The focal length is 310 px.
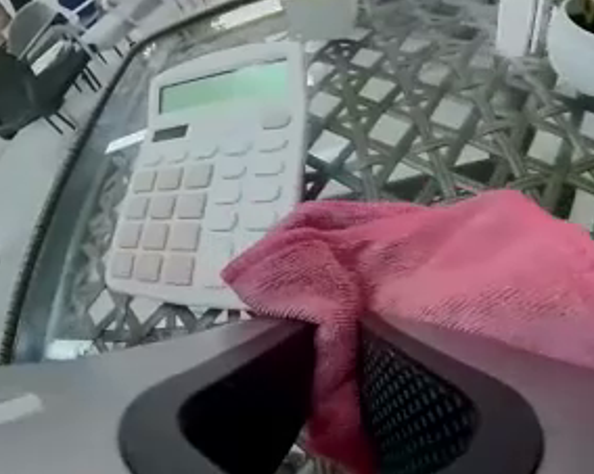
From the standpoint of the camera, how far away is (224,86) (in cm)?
18.0

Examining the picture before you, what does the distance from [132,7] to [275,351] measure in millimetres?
1895

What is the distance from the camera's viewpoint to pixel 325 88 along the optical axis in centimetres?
21.8

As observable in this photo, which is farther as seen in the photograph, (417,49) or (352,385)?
(417,49)

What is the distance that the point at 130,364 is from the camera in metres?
0.084

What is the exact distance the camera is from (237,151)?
0.167m

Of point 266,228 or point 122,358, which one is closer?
point 122,358

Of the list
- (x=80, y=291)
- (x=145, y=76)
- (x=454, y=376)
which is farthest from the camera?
(x=145, y=76)

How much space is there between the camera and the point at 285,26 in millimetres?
278

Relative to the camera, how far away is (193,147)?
18.2 cm

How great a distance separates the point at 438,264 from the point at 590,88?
139 mm

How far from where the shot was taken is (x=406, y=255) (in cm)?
10.7

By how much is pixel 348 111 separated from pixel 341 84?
0.031 m

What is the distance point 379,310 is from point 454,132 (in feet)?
0.406

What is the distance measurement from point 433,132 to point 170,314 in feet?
0.626

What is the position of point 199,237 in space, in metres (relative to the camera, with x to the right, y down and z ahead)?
(-0.050, 0.001, 0.162)

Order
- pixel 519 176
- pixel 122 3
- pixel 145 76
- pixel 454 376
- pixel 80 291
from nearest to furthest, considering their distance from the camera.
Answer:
pixel 454 376 → pixel 519 176 → pixel 80 291 → pixel 145 76 → pixel 122 3

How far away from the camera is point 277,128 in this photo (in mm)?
161

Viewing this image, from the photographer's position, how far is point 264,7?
30.6cm

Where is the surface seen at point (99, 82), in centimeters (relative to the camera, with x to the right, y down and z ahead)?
(-151.4, -106.7, 199.4)

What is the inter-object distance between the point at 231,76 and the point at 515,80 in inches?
7.46

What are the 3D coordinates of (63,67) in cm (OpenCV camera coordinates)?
(-116.4, -74.5, 122.1)

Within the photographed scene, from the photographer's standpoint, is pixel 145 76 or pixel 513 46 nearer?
pixel 513 46
